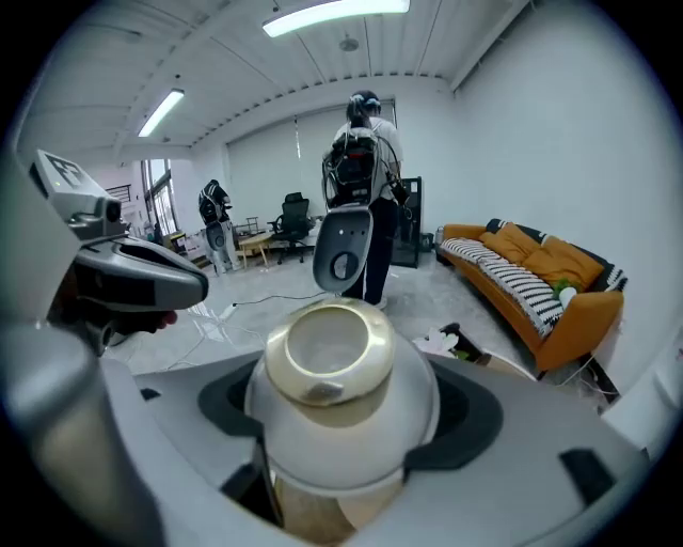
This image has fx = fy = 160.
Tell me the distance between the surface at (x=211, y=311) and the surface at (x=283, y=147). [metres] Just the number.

3.138

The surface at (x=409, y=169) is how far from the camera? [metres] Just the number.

2.316

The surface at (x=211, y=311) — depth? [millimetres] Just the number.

1467

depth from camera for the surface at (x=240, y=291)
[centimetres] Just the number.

186.0

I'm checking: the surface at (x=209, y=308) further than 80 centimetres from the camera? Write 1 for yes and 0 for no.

1

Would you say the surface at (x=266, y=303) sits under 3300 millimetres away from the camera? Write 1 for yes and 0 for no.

1

